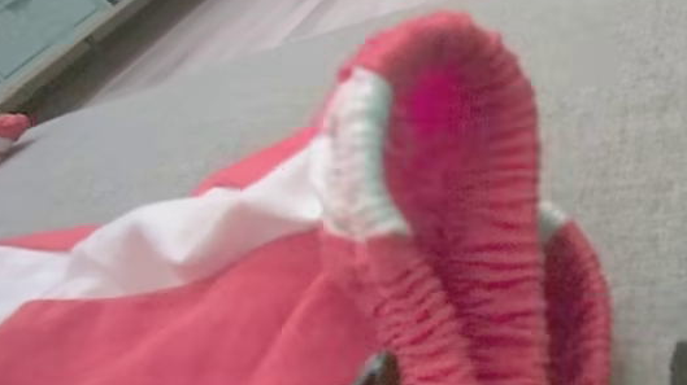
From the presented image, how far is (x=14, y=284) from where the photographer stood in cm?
23.7

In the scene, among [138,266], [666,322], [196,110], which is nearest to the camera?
[666,322]

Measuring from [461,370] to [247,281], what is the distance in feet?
0.199

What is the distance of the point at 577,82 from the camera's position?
18.2 centimetres

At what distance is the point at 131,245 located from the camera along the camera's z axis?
0.172 meters

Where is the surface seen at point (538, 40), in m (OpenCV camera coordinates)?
(0.064, -0.052, 0.218)

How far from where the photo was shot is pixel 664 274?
0.111m

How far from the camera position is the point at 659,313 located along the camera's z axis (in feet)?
0.347

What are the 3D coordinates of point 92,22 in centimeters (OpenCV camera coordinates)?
(-72.7, -49.6, 234.4)

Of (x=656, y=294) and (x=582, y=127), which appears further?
(x=582, y=127)

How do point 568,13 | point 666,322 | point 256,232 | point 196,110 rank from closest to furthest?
point 666,322 < point 256,232 < point 568,13 < point 196,110

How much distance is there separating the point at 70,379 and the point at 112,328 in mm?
15

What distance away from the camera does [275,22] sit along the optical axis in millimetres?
2052

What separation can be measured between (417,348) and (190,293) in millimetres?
76

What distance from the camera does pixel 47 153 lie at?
43.1cm

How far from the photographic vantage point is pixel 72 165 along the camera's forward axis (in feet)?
1.228

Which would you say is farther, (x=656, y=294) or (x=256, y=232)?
(x=256, y=232)

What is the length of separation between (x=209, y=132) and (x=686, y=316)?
245 mm

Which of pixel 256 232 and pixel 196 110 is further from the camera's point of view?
pixel 196 110

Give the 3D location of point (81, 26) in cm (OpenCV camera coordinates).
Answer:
(-75.4, -47.8, 232.3)

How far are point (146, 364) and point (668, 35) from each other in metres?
0.160

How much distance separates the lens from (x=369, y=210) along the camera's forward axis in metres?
0.101

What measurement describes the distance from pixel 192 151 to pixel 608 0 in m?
0.178
